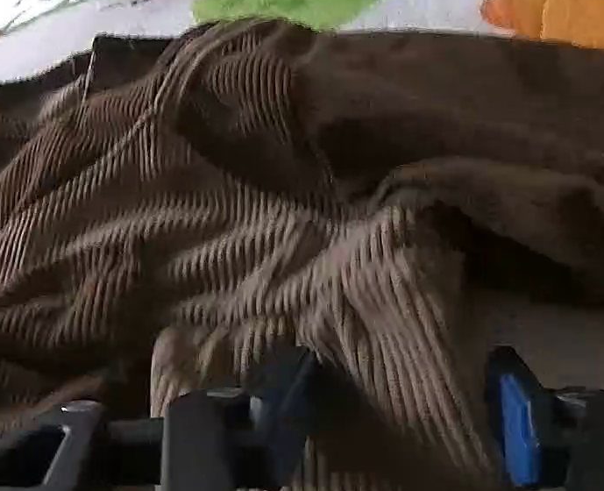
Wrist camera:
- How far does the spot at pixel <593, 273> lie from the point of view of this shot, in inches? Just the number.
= 6.2
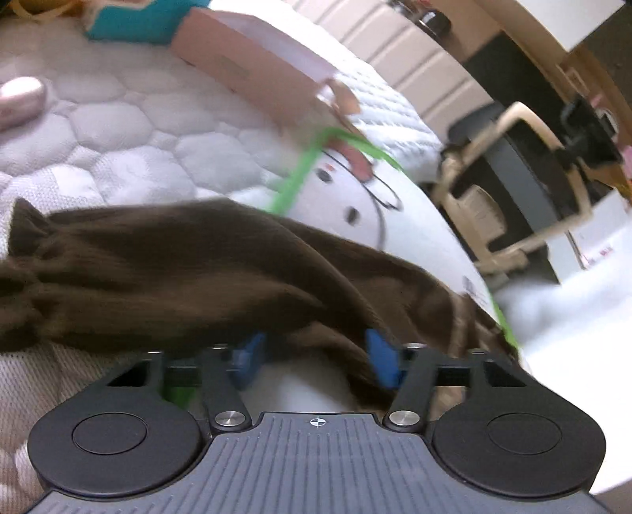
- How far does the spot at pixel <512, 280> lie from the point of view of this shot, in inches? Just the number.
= 65.3
